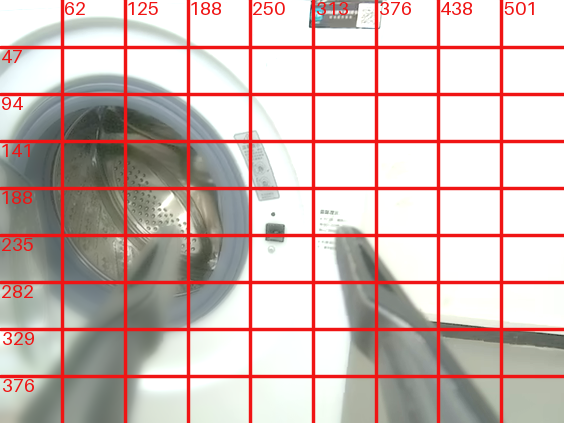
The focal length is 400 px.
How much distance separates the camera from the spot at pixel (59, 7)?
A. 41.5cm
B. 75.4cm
A.
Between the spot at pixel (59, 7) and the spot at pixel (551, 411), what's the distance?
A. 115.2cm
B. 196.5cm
A.
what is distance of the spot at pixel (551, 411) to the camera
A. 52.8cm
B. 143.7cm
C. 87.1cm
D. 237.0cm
C.
